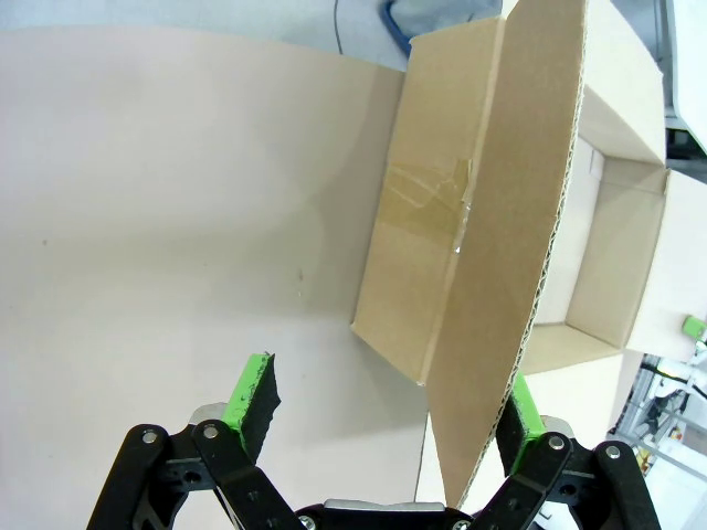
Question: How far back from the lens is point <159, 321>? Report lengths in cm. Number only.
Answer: 26.3

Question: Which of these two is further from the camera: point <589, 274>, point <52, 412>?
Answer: point <589, 274>

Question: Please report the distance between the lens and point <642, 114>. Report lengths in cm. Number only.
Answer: 31.5

